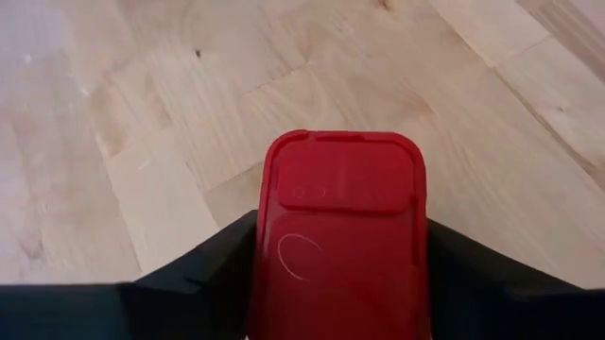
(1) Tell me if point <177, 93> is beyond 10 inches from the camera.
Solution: No
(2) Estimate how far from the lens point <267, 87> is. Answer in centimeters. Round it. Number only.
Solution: 19
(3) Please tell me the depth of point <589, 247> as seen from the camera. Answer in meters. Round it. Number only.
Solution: 0.15
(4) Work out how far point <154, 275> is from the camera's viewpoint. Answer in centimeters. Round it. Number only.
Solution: 6
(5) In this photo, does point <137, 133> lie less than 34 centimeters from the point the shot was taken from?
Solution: Yes
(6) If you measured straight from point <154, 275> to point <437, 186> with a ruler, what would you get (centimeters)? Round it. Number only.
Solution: 15
